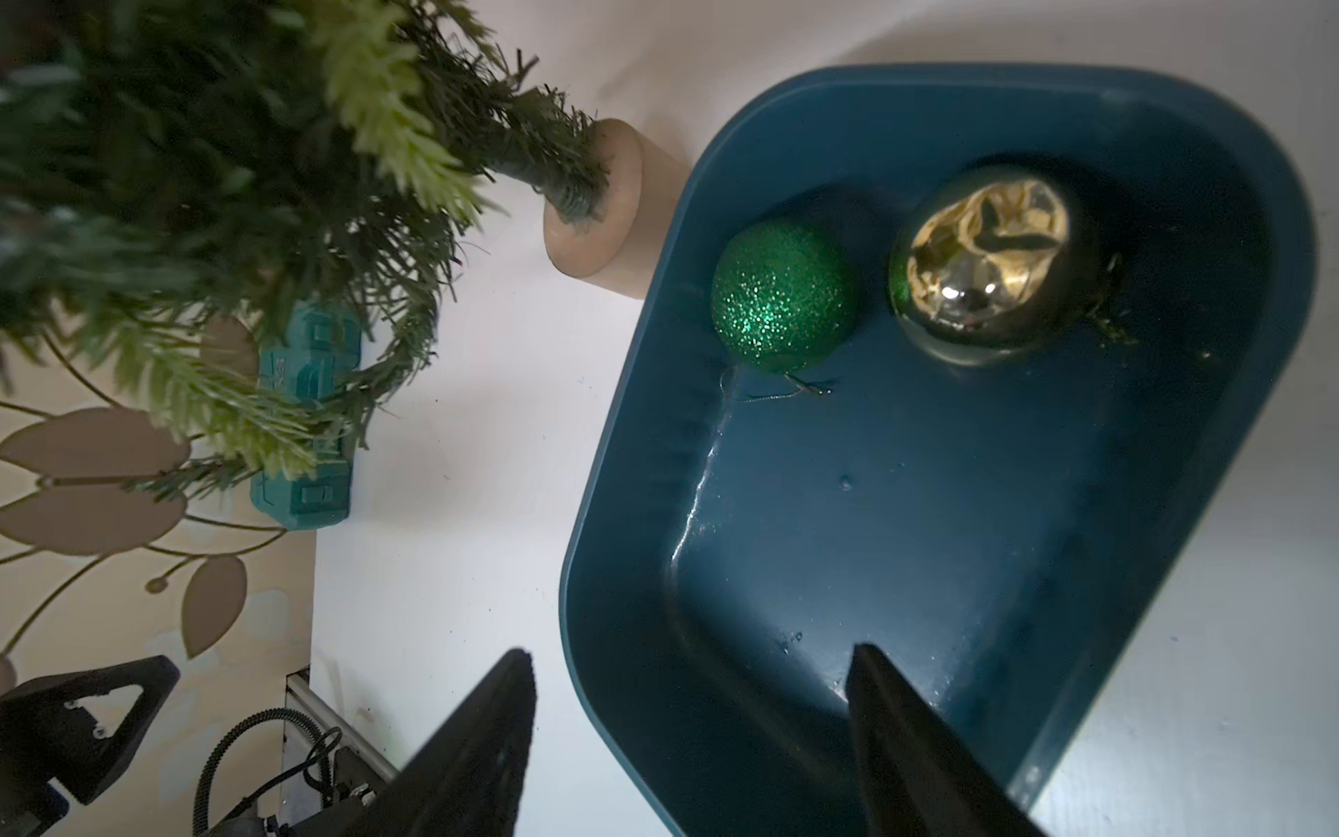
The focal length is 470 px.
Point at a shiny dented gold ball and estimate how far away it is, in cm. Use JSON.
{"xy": [997, 274], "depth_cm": 13.0}
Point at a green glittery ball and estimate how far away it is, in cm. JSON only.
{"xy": [783, 291], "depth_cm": 17.0}
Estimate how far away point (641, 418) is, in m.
0.213
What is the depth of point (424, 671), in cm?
40.8
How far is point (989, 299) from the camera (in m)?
0.132
